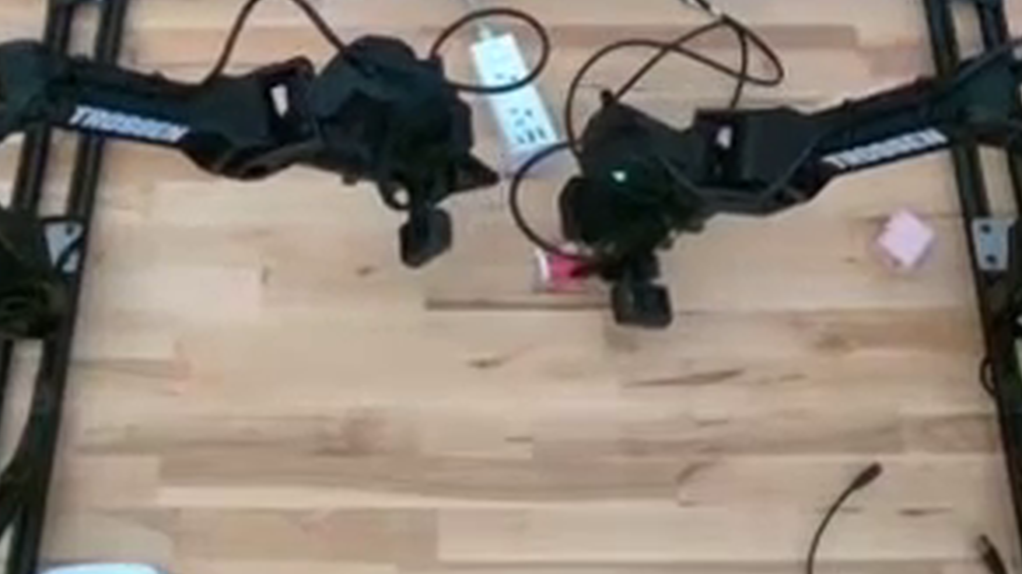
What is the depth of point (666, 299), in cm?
95.7
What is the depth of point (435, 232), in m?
0.914
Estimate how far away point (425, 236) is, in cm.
91.3
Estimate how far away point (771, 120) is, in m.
0.840
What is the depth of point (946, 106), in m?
0.724
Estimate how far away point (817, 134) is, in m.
0.805
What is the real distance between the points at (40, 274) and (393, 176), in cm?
29.7
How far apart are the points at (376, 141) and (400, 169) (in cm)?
3.6
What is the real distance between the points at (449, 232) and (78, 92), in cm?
32.0
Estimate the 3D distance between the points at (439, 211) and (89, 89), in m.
0.302
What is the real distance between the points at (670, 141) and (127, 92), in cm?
40.0
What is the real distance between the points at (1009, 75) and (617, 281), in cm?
36.3
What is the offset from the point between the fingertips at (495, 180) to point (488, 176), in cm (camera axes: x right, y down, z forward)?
-0.6, -0.4, -1.5
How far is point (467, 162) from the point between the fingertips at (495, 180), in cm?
4.0
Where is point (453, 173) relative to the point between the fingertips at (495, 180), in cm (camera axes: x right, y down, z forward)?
-3.6, -0.9, -6.6
